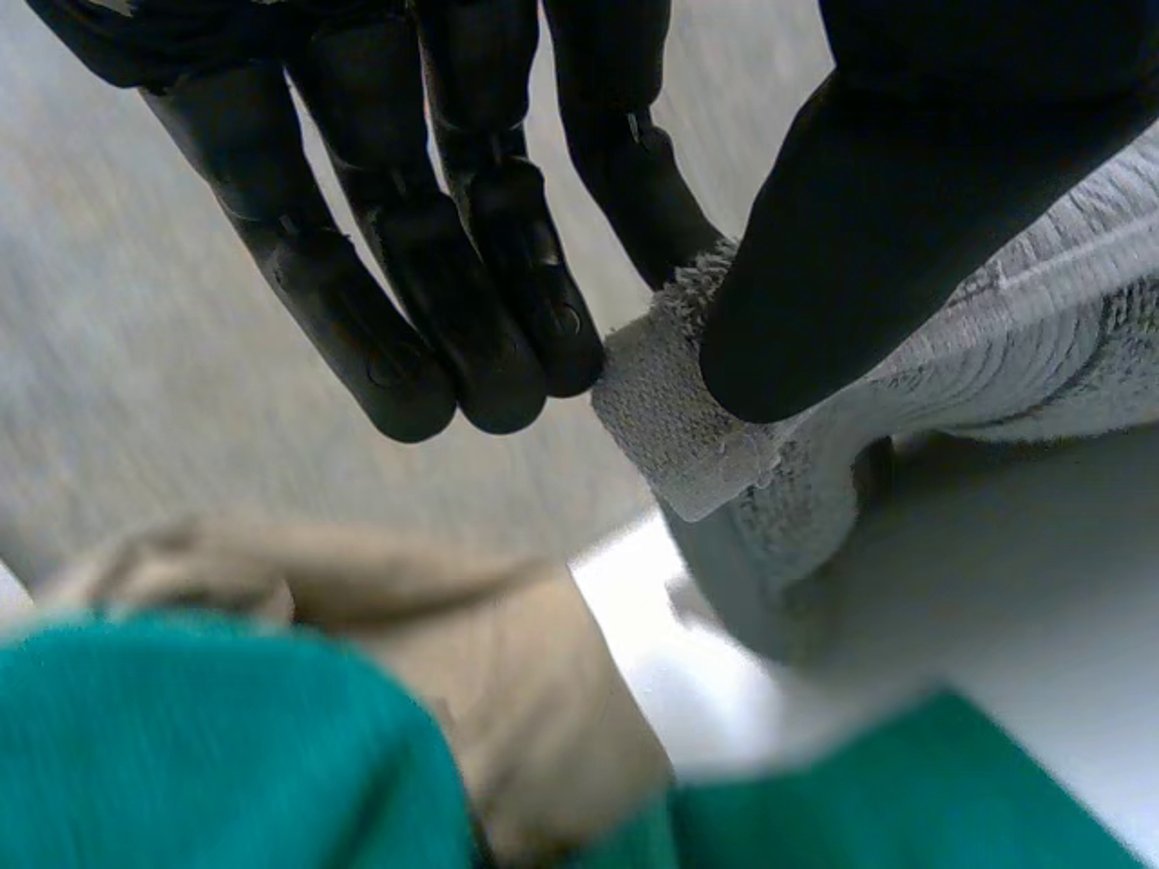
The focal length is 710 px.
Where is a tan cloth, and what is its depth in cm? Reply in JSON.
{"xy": [493, 638], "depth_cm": 29.6}
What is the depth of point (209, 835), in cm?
18.4
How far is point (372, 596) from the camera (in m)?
0.301
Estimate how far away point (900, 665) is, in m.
0.287
